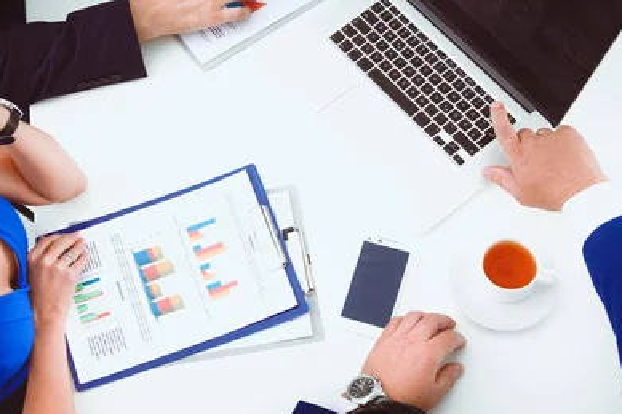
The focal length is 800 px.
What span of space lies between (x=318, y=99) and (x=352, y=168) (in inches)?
5.1

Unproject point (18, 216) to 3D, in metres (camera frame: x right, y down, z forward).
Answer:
(-0.45, 0.01, 1.21)

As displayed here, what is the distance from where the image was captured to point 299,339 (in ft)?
3.70

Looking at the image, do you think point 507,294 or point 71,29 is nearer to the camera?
point 507,294

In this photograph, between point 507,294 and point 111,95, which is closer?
point 507,294

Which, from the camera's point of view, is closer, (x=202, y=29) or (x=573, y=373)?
(x=573, y=373)

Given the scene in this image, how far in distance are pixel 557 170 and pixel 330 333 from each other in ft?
1.30

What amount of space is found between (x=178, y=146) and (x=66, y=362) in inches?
14.8

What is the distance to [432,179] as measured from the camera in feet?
4.00

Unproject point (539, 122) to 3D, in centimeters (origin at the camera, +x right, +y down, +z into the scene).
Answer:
(35, -13, 125)

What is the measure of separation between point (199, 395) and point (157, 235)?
25 cm

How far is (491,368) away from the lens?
1107 millimetres

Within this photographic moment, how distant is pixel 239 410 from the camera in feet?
3.56

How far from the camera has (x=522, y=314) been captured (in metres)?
1.12

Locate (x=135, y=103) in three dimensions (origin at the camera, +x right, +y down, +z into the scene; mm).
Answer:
(-285, -169, 1288)

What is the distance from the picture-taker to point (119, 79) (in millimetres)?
1297

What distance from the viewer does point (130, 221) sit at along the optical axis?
3.91 ft

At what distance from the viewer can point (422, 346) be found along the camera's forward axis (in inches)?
42.2

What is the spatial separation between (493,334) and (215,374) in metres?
0.39

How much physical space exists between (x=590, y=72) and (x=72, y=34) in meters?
0.78

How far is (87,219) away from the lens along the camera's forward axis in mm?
1208
